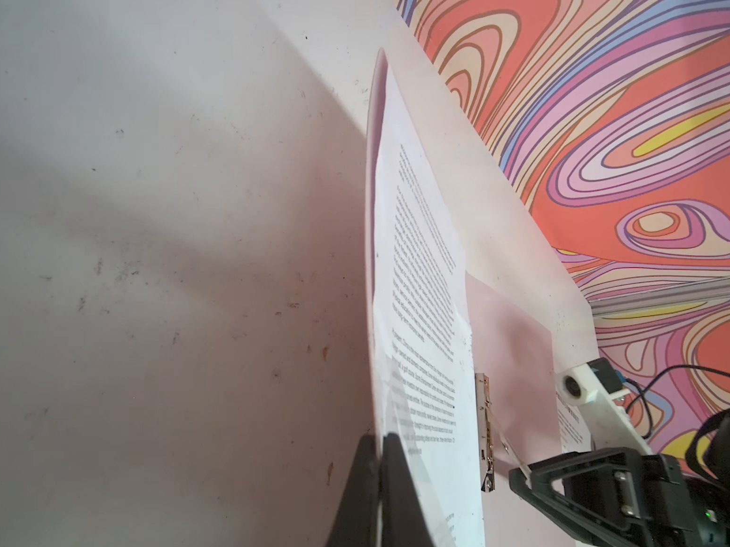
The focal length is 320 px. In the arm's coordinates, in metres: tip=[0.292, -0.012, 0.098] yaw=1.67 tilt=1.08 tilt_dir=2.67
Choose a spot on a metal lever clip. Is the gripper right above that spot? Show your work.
Metal lever clip: at (485, 429)
Spot straight below the gripper: (238, 442)
Offset right in the picture ≈ 0.240 m
Offset up in the picture ≈ -0.003 m
Picture right, in the arm's axes = (cos(yaw), sin(yaw)) = (cos(1.67), sin(1.67)) = (-0.099, 0.995)
Picture up, in the arm's axes = (-sin(yaw), cos(yaw)) = (-0.995, -0.099)
Move = offset right * picture right + offset up * picture up = 0.240 * (-0.099, 0.995) + (-0.003) * (-0.995, -0.099) = (-0.021, 0.239) m
Target = tip + move = (0.292, -0.012) + (-0.021, 0.239) = (0.271, 0.227) m
Distance to move = sqrt((-0.021)^2 + 0.239^2) = 0.240 m
Lined up (within 0.02 m)? 0.240 >= 0.02, so no
